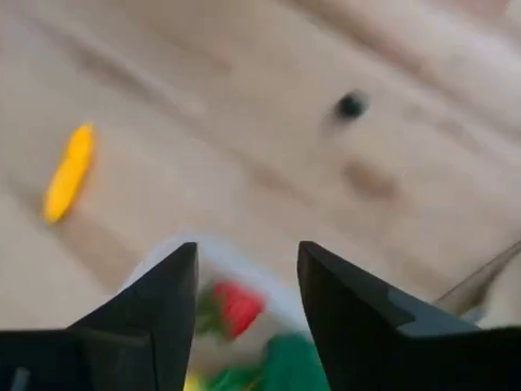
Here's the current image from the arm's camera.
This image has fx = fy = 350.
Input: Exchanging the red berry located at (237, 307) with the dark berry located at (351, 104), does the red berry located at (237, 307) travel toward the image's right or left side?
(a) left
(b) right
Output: b
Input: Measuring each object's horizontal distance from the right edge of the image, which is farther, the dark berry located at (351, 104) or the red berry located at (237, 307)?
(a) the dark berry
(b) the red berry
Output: b
